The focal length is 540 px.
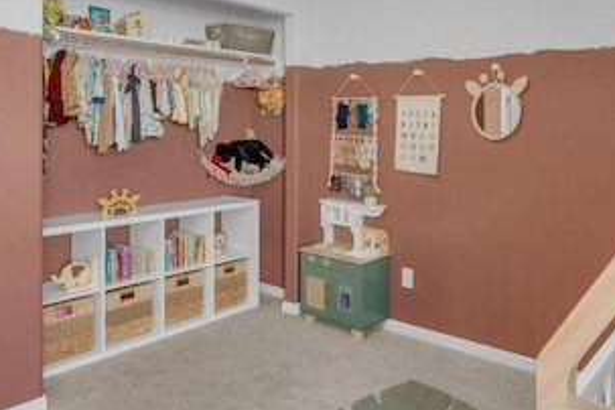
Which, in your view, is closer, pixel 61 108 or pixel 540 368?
pixel 540 368

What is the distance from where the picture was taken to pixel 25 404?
2.69m

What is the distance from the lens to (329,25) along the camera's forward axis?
356cm

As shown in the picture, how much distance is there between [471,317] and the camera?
305 cm

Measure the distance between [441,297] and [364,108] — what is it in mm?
1256

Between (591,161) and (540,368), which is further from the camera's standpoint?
(591,161)

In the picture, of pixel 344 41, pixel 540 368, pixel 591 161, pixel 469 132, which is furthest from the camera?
pixel 344 41

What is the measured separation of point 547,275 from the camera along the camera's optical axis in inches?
106

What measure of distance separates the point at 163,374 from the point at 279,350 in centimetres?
61

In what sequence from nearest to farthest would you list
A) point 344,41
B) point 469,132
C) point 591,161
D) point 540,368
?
1. point 540,368
2. point 591,161
3. point 469,132
4. point 344,41

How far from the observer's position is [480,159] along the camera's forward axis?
9.45 ft

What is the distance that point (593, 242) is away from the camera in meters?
2.49

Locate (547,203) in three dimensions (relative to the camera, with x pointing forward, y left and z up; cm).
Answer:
(264, -125, 1)

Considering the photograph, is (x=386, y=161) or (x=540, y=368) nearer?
(x=540, y=368)

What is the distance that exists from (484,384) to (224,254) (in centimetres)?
192

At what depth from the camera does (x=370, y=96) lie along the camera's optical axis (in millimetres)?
3360

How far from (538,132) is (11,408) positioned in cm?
274

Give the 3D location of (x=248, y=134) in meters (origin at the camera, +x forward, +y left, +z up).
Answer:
(4.13, 0.42, 0.55)

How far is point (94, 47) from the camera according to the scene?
124 inches

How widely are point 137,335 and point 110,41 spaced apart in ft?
5.57

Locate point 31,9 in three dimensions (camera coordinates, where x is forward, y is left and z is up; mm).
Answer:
(2485, 1203, 886)

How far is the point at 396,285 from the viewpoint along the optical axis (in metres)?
3.38

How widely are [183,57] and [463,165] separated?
6.31 feet
